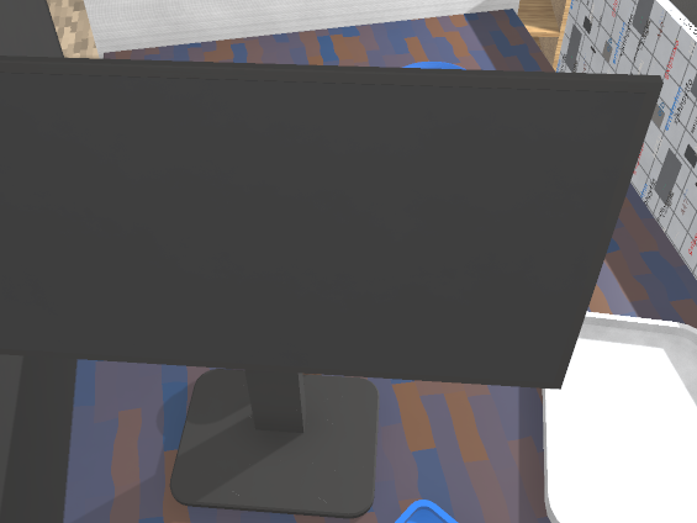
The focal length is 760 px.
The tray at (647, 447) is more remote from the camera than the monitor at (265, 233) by 9.5 in.
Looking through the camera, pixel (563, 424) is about 34.5 in away.
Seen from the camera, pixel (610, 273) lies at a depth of 40.8 in.
